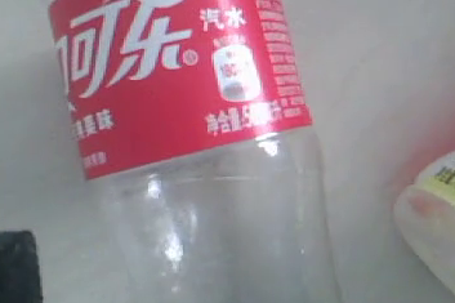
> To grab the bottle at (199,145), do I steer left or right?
I'm going with left.
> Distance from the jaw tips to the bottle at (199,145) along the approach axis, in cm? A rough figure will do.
Around 4 cm forward.
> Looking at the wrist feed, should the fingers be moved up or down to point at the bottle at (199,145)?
Up, in the camera frame.
